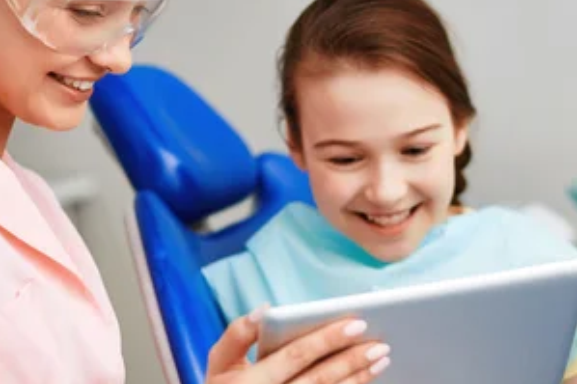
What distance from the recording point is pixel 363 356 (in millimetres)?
1009

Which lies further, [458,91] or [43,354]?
[458,91]

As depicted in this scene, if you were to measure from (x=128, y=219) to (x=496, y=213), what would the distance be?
49cm

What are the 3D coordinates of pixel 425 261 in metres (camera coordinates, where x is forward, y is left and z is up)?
(1.61, -0.18, -0.09)

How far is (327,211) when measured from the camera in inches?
63.1

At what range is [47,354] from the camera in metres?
1.11

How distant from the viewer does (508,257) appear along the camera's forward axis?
1.64 metres

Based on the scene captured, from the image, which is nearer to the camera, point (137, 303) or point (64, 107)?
point (64, 107)

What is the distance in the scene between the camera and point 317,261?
1633mm

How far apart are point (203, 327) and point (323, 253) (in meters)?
0.20

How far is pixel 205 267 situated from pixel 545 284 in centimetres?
70

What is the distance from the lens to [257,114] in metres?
2.64

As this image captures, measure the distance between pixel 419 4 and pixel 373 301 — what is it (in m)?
0.76

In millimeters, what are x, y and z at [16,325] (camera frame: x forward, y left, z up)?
(1089, 230, -113)

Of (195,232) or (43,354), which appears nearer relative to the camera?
(43,354)

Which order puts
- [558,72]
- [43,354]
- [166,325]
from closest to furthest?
[43,354] < [166,325] < [558,72]

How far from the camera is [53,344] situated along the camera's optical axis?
1123mm

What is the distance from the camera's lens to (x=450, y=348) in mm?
1098

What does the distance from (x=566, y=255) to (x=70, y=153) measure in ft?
4.57

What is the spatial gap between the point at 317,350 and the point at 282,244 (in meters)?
0.69

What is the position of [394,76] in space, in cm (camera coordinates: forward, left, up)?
(155, -13, 14)

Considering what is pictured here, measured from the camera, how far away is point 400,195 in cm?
152

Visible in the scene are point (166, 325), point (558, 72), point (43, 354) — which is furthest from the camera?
point (558, 72)
